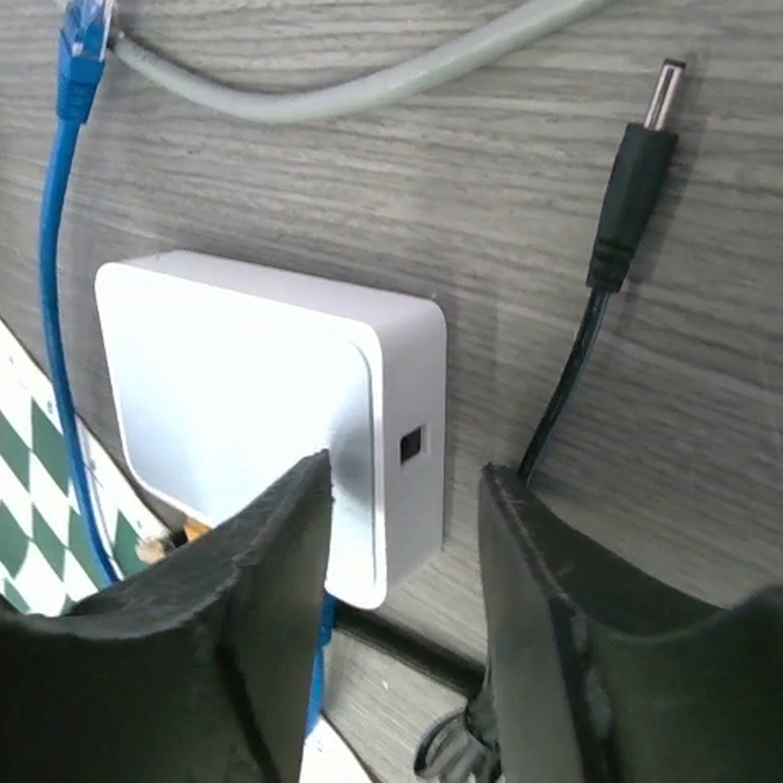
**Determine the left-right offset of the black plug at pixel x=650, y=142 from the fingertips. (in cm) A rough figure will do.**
right 4 cm

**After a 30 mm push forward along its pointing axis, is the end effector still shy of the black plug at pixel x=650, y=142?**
no

